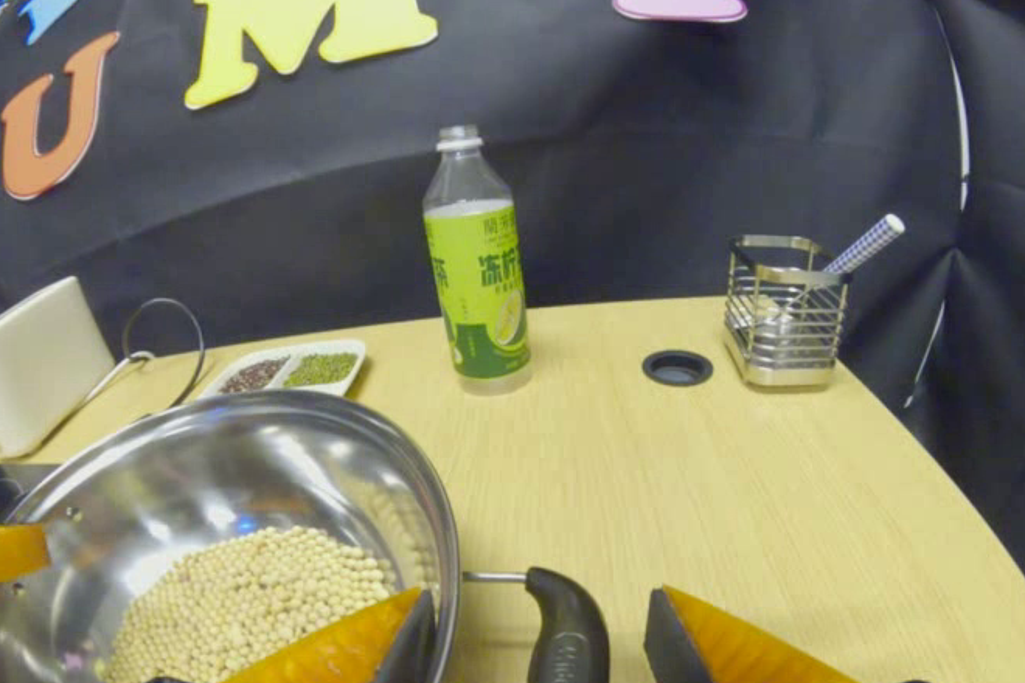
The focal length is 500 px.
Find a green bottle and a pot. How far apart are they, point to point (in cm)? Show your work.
Green bottle: pixel (477, 273), depth ≈ 31.6 cm
Pot: pixel (229, 489), depth ≈ 23.7 cm
Offset in the image plane ≈ 20.1 cm
Depth offset = 31.6 − 23.7 = 7.9 cm
Total distance = √(offset in the image plane² + depth offset²) = √(20.1² + 7.9²) = 21.6 cm
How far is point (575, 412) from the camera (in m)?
0.336
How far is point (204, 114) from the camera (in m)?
0.437
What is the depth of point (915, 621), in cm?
16.0
